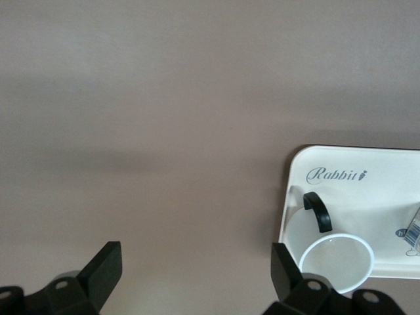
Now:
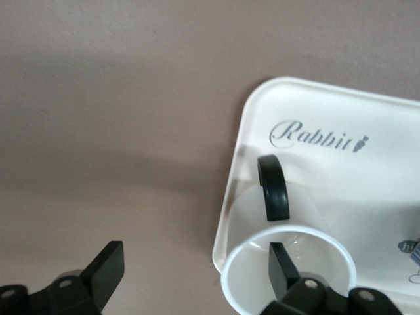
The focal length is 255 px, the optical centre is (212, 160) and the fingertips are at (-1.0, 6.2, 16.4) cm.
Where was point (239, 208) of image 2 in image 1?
[295, 225]
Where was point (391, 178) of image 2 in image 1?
[384, 192]
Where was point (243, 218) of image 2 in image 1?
[302, 232]
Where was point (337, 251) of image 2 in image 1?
[361, 244]
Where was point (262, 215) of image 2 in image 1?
[315, 229]
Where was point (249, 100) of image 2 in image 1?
[293, 161]
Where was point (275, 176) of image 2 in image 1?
[320, 206]
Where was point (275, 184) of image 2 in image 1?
[321, 211]
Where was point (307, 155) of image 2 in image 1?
[330, 186]
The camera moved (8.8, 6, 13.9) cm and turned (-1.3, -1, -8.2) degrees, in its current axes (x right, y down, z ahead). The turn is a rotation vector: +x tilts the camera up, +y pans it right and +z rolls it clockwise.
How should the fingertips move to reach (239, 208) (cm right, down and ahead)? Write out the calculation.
Match in image 1: (295, 225)
Lens distortion: small
Corrected for the turn = (295, 225) rotated by (1.3, 1, 8.2) degrees = (290, 231)
Disparity in x = 290 - 239 = 51 px
Pixels from centre = 290 - 212 = 78 px
Depth = (focal length · move right - pixels from centre · move ahead) / disparity = (255 · 8.8 - 78 · 13.9) / 51 = (2244 - 1084.2) / 51 = 1159.8 / 51 = 22.7 cm
Right of the camera = (x - centre x) · depth / focal length = (239 - 212) · 22.7 / 255 = 2.4 cm
Down from the camera = (y - centre y) · depth / focal length = (208 - 160) · 22.7 / 255 = 4.3 cm
Offset = (right, down, depth) - fingertips = (2.4, 4.3, 22.7) - (-1.0, 6.2, 16.4) = (3.4, -1.9, 6.3) cm
Between the fingers? no
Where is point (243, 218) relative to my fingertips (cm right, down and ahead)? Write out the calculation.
Match in image 1: (302, 232)
Lens distortion: small
Corrected for the turn = (302, 232) rotated by (1.3, 1, 8.2) degrees = (296, 239)
Disparity in x = 296 - 243 = 53 px
Pixels from centre = 296 - 212 = 84 px
Depth = (focal length · move right - pixels from centre · move ahead) / disparity = (255 · 8.8 - 84 · 13.9) / 53 = (2244 - 1167.6) / 53 = 1076.4 / 53 = 20.3 cm
Right of the camera = (x - centre x) · depth / focal length = (243 - 212) · 20.3 / 255 = 2.5 cm
Down from the camera = (y - centre y) · depth / focal length = (218 - 160) · 20.3 / 255 = 4.6 cm
Offset = (right, down, depth) - fingertips = (2.5, 4.6, 20.3) - (-1.0, 6.2, 16.4) = (3.5, -1.6, 3.9) cm
Between the fingers? no
